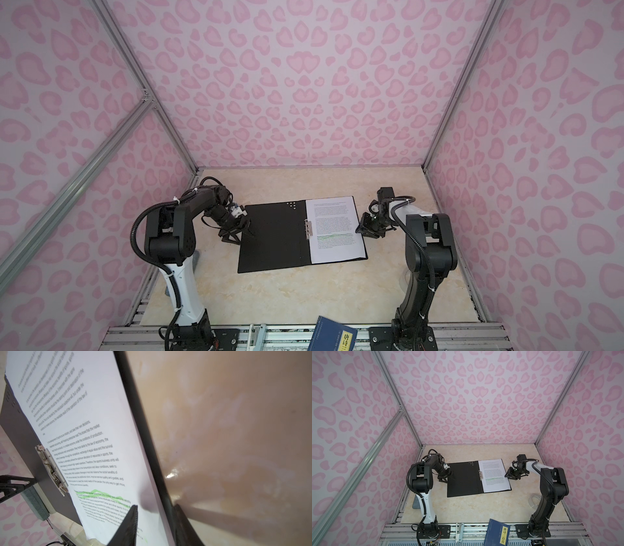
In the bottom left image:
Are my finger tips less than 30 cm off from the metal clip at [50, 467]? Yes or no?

yes

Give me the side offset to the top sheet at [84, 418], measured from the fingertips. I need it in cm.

6.1 cm to the left, roughly.

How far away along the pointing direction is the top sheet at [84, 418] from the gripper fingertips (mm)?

I'd say 37 mm.

